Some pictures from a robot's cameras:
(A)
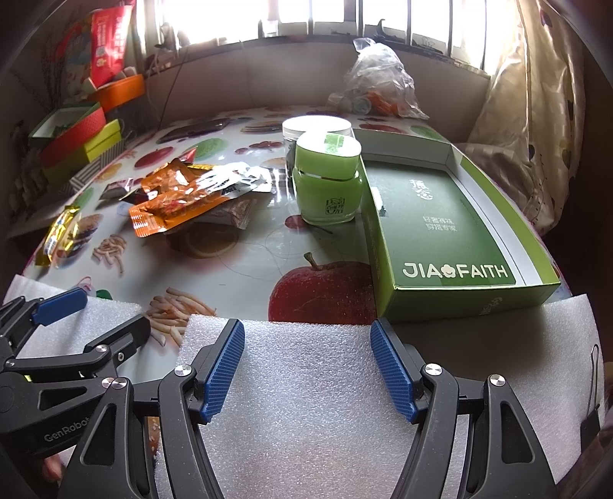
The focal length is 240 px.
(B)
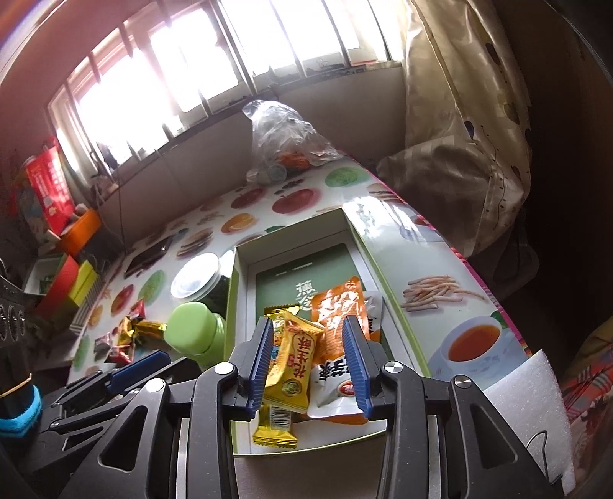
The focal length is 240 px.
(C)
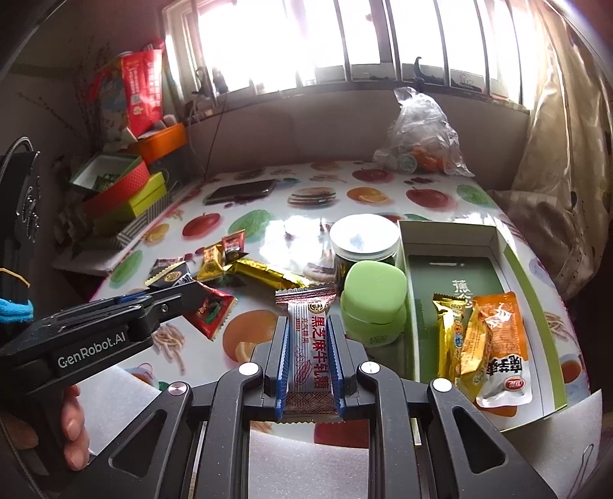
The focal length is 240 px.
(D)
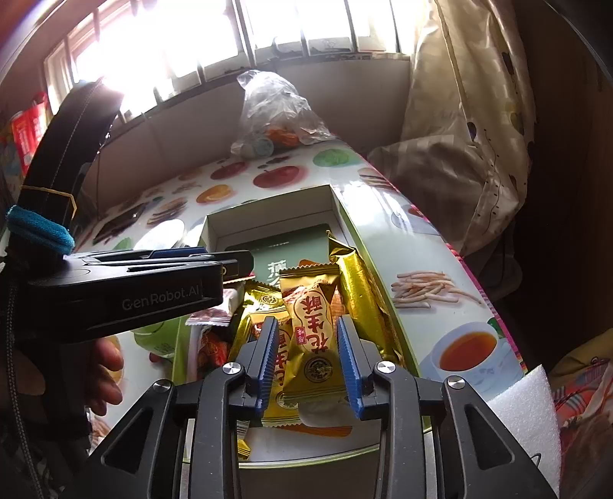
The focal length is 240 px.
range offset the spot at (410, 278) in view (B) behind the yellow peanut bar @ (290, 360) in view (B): 57 mm
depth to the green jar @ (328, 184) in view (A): 160 mm
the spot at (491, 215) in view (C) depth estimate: 312 mm
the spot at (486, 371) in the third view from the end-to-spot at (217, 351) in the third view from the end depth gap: 67 mm
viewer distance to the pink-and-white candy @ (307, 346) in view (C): 106 mm
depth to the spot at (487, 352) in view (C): 134 mm
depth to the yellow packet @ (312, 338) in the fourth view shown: 111 mm
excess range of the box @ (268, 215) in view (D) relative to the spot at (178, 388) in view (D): 196 mm
